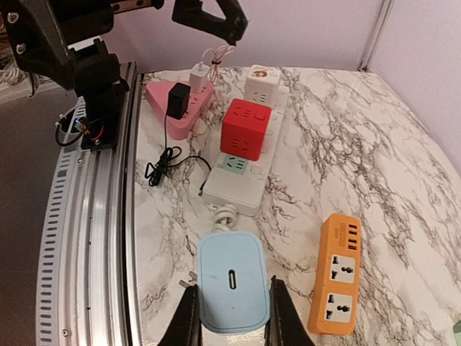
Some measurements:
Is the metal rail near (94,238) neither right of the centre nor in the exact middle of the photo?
yes
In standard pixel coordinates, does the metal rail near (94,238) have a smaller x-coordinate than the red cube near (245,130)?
yes
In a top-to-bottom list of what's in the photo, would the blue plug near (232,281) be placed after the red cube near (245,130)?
yes
